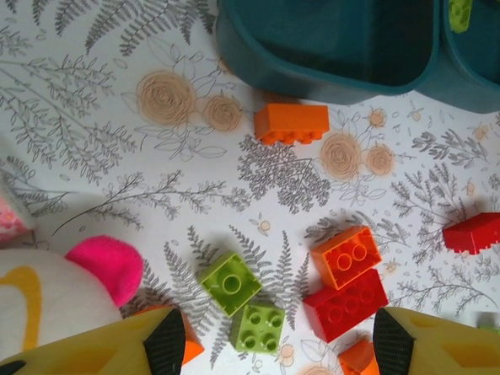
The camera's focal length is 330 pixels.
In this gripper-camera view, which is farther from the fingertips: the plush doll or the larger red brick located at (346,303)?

The larger red brick.

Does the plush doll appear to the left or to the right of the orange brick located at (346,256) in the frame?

Left.

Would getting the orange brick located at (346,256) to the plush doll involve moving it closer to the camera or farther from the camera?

Closer.

